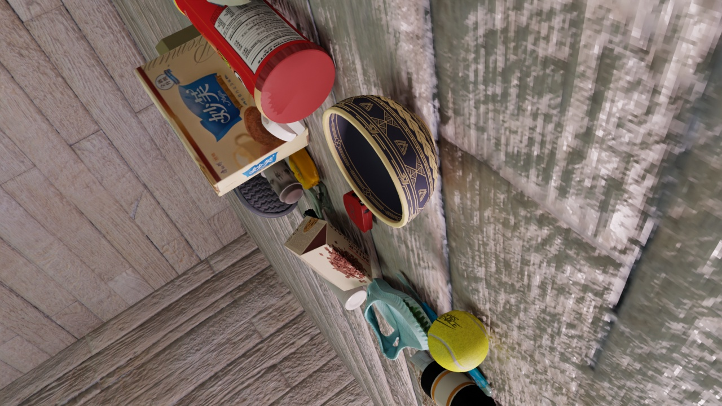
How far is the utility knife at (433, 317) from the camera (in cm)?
70.6
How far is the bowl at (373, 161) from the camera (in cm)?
42.7
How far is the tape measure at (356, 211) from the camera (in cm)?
69.6
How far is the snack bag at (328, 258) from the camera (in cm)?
85.7
